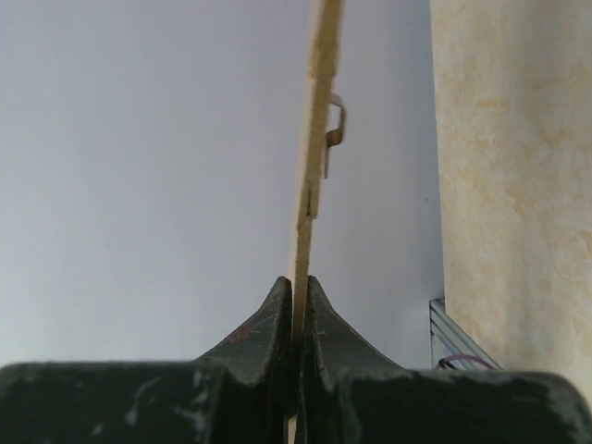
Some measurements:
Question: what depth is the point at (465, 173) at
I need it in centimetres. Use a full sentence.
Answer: Measured from the camera, the point at (465, 173) is 57.6 cm away.

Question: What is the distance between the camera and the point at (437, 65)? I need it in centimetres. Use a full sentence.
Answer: The distance between the lens and the point at (437, 65) is 60.5 cm.

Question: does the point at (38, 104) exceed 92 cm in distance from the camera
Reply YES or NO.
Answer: NO

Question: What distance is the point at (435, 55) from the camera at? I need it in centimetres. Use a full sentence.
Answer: Relative to the camera, the point at (435, 55) sits at a depth of 60.9 cm.

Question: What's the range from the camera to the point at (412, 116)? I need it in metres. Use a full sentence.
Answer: Along the camera's viewing axis, the point at (412, 116) is 0.693 m out.

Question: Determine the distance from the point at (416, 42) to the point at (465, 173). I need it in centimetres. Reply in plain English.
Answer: Straight-line distance, the point at (416, 42) to the point at (465, 173): 24.9 cm.

